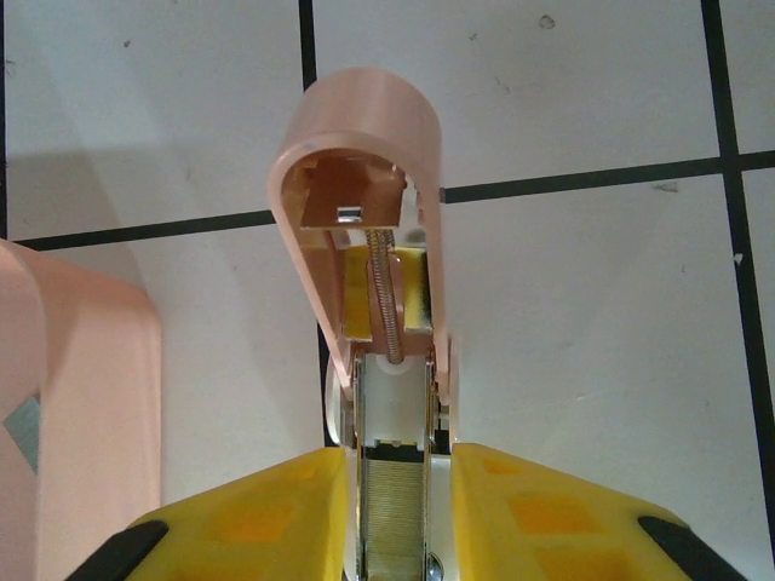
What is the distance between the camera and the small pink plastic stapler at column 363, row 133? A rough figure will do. 2 inches.
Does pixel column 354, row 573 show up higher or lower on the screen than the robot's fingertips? Lower.
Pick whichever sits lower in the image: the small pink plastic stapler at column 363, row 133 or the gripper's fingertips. The gripper's fingertips.
